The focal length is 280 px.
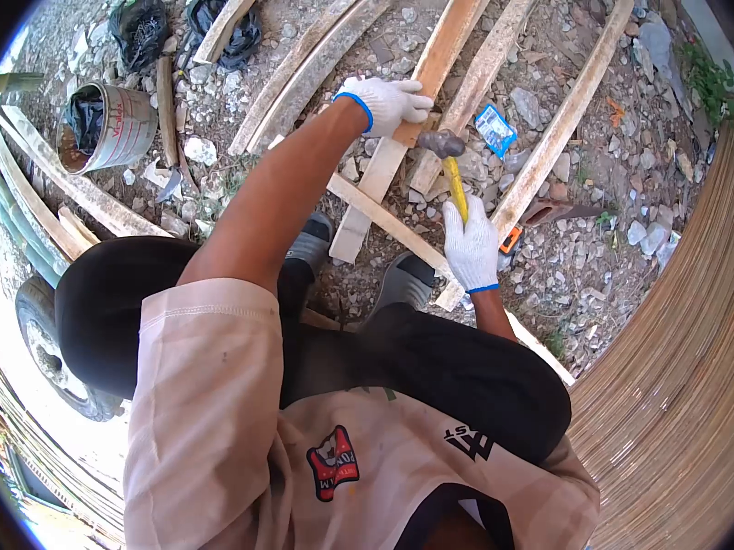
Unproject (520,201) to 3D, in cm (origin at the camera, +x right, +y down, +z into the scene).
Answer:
(32.4, -15.6, 52.1)

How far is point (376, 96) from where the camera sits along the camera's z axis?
12.28 inches

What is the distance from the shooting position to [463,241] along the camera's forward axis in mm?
381

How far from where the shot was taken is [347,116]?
276 mm

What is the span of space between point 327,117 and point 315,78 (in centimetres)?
23.0

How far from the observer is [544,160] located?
0.48 metres

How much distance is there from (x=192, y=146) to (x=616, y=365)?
1.30 m

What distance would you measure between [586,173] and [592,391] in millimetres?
678

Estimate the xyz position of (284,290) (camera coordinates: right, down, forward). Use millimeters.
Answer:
(-157, 29, 522)

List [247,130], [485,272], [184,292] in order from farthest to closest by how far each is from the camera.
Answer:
1. [247,130]
2. [485,272]
3. [184,292]

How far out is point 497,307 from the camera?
381 millimetres

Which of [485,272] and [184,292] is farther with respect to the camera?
[485,272]

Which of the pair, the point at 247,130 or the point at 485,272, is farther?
the point at 247,130

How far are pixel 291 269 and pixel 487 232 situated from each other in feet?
1.14

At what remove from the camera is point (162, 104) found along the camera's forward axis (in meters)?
0.37

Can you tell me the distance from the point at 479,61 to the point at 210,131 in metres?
0.55

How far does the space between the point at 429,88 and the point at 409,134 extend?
0.304 feet

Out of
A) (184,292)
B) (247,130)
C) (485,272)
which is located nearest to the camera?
(184,292)

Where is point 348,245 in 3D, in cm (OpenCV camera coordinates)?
(-3.6, -5.7, 54.0)

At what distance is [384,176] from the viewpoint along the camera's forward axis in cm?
48.8

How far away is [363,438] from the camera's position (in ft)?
0.68

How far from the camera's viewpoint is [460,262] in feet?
1.27
